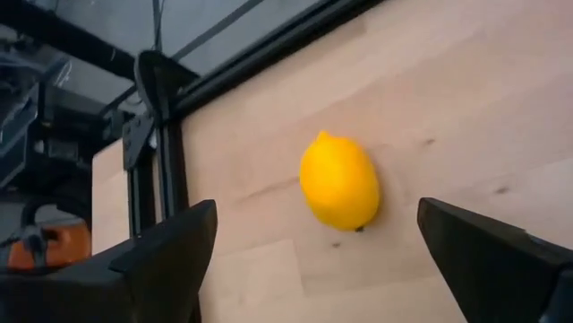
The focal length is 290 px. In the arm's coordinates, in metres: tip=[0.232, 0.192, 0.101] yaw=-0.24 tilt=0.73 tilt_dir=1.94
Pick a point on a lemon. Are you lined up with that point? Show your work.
Lemon: pixel (338, 180)
Spot straight below the gripper: (367, 222)
Offset right in the picture ≈ -0.011 m
Offset up in the picture ≈ 0.025 m
Picture right, in the arm's axes = (cos(yaw), sin(yaw)) = (cos(-0.24), sin(-0.24)) = (0.971, -0.238)
Picture up, in the arm's axes = (-sin(yaw), cos(yaw)) = (0.238, 0.971)
Move = offset right · picture right + offset up · picture up = -0.011 · (0.971, -0.238) + 0.025 · (0.238, 0.971) = (-0.005, 0.027) m
Goal = tip + move = (0.232, 0.192) + (-0.005, 0.027) = (0.227, 0.219) m
Length of the move = √((-0.005)² + 0.027²) = 0.027 m
Lined up (within 0.02 m)? 0.027 ≥ 0.02, so no
